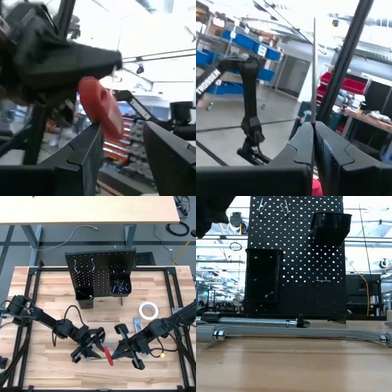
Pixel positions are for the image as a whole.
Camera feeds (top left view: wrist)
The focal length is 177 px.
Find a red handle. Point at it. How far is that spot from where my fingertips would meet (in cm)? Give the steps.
Where the fingertips would meet: pixel (122, 130), depth ~ 11.0 cm
Red handle: pixel (100, 106), depth ~ 10.5 cm
Ahead = object depth - fingertip depth = 10.5 - 11.0 = -0.5 cm
Right of the fingertips ~ -1.3 cm
Down from the fingertips ~ -1.5 cm
Total distance = sqrt(ahead**2 + right**2 + down**2) = sqrt((-0.5)**2 + (-1.3)**2 + (-1.5)**2) = 2.0 cm
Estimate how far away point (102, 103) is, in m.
0.11
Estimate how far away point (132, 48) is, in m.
3.53
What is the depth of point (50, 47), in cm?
15.7
